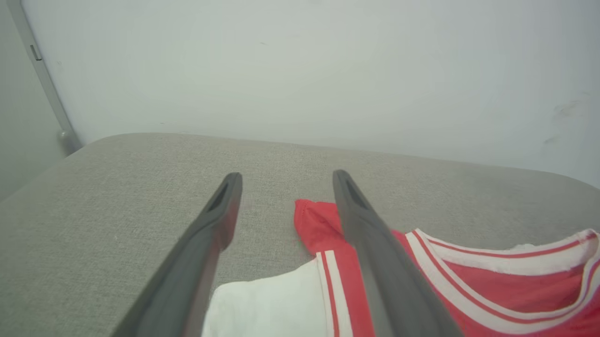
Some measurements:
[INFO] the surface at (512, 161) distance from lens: 68.1 cm
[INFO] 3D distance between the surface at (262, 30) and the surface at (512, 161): 81.5 cm
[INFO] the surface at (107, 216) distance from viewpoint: 25.9 cm
